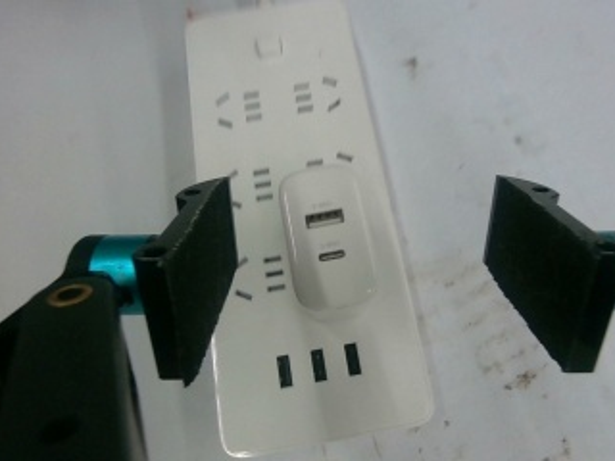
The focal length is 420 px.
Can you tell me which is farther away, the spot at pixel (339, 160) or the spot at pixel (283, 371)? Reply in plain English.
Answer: It would be the spot at pixel (339, 160).
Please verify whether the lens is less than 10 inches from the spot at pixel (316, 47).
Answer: yep
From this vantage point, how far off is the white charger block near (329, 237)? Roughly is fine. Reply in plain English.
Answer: Close to 7 inches.
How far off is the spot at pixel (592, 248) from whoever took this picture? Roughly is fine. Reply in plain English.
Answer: Depth: 3 inches.
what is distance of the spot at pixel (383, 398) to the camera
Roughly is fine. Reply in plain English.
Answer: The camera is 6 inches from the spot at pixel (383, 398).
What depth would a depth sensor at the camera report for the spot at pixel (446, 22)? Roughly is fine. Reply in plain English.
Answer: I'd estimate 10 inches.
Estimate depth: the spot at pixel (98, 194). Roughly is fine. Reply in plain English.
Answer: The spot at pixel (98, 194) sits about 9 inches away.
